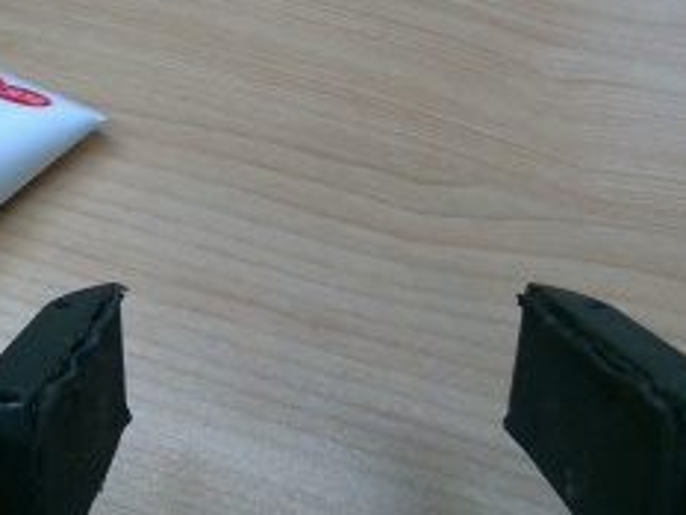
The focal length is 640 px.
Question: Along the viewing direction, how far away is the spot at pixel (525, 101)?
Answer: 19.0 cm

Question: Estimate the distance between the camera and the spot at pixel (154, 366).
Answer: 13.5 cm

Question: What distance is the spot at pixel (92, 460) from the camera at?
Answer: 8.0 cm

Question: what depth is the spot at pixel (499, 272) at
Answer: 15.7 cm

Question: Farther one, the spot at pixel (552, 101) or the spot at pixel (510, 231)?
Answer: The spot at pixel (552, 101)

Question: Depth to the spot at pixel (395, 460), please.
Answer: 12.9 cm

